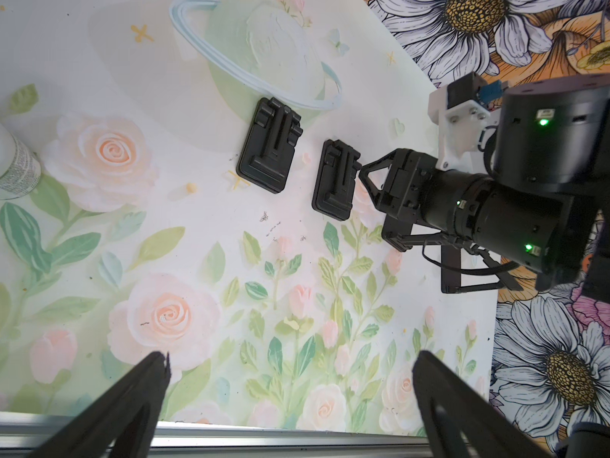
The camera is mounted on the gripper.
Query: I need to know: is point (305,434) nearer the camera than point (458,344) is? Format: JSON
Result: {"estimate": true}
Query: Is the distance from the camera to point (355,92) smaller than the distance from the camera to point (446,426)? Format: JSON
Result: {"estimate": false}
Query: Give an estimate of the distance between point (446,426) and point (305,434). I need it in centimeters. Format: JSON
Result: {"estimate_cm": 36.5}
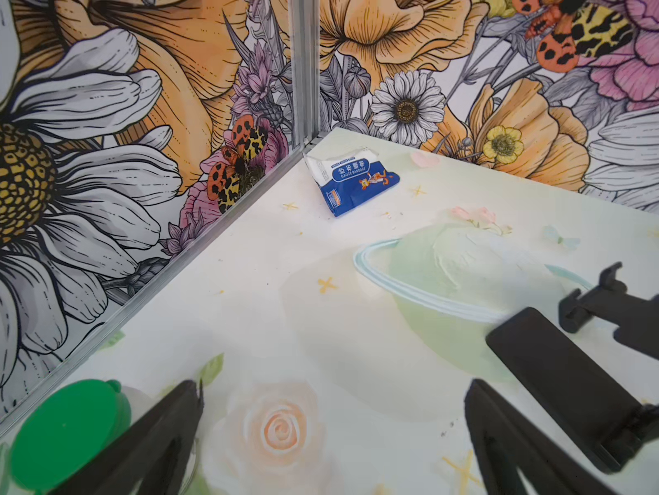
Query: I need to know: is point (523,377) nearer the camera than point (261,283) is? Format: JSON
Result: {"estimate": true}
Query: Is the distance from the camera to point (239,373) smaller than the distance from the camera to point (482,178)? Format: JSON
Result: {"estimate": true}
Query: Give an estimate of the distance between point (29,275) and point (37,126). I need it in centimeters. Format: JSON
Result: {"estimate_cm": 11.1}
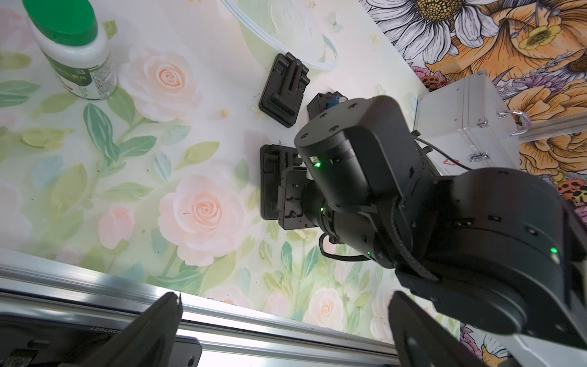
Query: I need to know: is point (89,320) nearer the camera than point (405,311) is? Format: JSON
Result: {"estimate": false}
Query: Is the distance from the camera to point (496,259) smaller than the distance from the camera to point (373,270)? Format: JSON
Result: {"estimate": true}
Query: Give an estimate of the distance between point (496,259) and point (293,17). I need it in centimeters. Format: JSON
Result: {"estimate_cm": 47.6}
